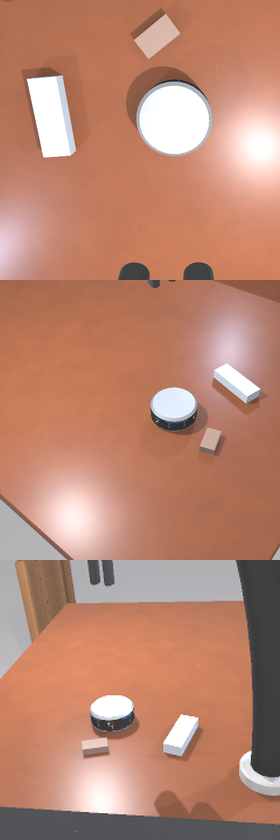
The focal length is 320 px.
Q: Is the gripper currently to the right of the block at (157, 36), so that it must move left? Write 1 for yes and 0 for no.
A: 1
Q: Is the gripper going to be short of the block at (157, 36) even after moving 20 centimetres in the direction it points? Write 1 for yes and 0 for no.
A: 1
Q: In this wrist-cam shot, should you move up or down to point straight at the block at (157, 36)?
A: up
